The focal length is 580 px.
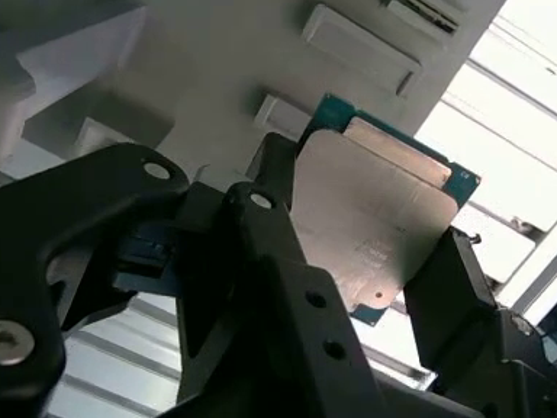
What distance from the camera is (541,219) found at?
309 millimetres

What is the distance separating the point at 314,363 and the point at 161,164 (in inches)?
2.14

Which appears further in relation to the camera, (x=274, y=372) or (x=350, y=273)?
(x=350, y=273)

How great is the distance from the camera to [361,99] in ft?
0.924

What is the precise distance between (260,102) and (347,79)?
0.145ft

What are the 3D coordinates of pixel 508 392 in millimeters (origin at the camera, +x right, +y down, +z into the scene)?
(38, 30, 90)

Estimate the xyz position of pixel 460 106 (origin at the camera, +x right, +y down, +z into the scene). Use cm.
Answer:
(9.2, -5.2, 28.6)

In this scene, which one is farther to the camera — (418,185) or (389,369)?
(389,369)

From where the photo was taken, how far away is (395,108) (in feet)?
0.926

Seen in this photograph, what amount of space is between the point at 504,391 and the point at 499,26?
224 millimetres

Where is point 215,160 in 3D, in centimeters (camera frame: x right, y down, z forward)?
(-3.2, -2.5, 30.2)

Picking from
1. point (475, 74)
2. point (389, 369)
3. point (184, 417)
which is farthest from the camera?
point (389, 369)

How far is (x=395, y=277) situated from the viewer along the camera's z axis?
0.149m

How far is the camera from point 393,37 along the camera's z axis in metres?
0.268

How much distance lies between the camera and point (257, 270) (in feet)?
0.292

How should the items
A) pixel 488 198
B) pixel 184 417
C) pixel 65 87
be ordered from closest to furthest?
pixel 184 417, pixel 65 87, pixel 488 198

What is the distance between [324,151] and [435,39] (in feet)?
0.525

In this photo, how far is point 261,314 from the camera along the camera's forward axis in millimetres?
84

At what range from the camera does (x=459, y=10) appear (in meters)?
0.242

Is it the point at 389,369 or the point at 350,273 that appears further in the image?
the point at 389,369

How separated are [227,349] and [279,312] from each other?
0.017m

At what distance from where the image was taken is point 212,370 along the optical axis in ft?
0.305

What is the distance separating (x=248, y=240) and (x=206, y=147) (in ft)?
0.688
